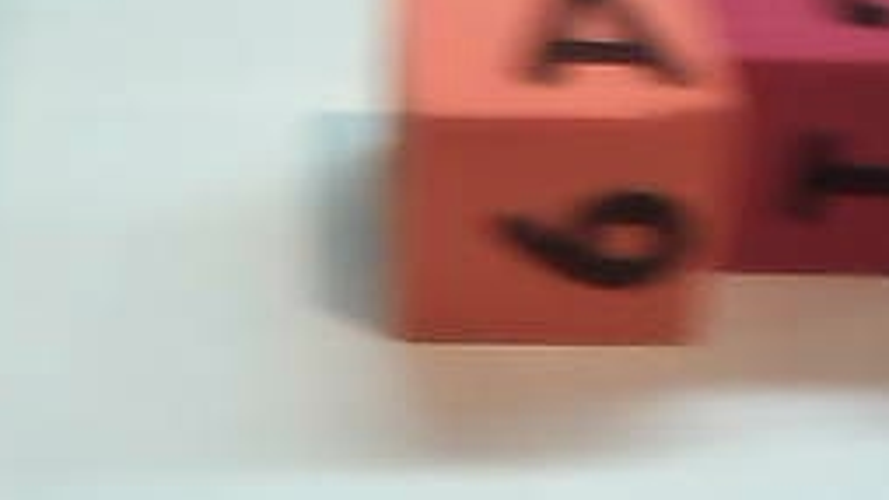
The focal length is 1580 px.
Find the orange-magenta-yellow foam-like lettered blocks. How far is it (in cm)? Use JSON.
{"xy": [561, 134], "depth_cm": 24.0}
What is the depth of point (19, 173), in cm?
29.8
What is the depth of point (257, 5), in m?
0.342
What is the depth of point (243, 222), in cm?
28.9
